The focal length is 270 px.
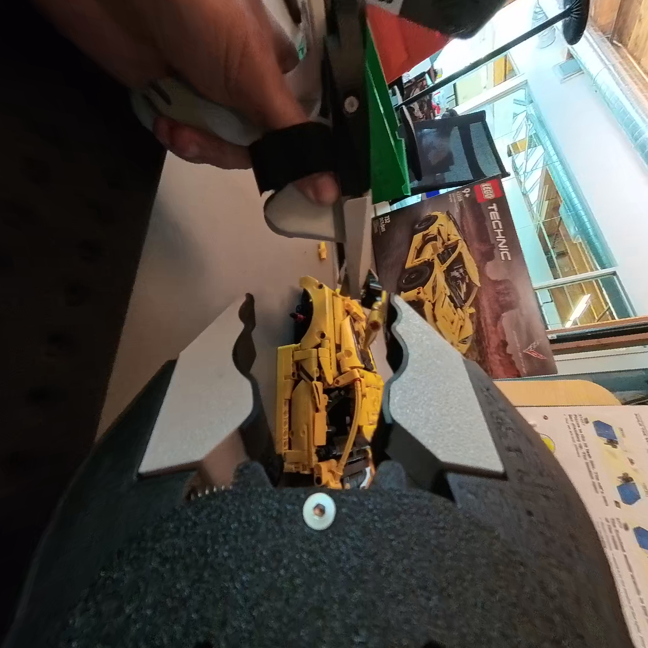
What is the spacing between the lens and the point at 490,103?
4885mm

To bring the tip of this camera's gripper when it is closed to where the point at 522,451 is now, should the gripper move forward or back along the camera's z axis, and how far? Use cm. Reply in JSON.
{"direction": "back", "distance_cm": 8.9}

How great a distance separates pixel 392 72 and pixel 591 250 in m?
4.273

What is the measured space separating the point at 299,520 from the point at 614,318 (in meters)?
5.405

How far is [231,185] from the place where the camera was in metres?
0.238

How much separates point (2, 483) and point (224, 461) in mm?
81

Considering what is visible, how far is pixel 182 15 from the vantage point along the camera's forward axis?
0.104 meters

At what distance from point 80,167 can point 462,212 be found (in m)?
0.587

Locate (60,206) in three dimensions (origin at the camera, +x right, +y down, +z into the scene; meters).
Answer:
(-0.107, -0.048, 0.111)

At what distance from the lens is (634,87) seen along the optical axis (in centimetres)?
285.9

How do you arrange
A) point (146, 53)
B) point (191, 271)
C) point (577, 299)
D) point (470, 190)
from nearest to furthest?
point (146, 53) → point (191, 271) → point (470, 190) → point (577, 299)

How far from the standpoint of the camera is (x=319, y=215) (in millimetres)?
151

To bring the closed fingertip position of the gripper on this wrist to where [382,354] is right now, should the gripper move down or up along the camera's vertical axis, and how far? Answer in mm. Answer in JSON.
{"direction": "down", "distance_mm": 70}

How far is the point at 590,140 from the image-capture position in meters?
3.683

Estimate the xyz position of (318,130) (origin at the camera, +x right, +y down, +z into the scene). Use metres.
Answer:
(-0.003, -0.089, 0.125)

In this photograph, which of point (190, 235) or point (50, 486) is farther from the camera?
point (190, 235)

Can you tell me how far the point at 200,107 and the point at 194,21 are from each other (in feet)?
0.116

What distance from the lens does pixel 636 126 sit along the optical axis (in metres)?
2.721

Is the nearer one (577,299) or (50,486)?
(50,486)

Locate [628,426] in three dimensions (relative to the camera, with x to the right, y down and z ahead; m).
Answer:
(0.451, 0.151, 0.402)

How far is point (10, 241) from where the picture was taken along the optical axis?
0.096 meters

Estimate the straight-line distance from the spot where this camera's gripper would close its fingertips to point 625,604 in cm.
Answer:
54.1

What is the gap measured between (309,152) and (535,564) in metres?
0.153

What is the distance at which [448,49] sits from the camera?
14.159 ft

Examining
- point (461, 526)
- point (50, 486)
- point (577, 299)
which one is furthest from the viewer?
point (577, 299)

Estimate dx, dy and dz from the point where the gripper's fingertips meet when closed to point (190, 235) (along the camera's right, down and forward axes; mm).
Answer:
(-93, -47, 38)

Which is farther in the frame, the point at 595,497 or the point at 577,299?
the point at 577,299
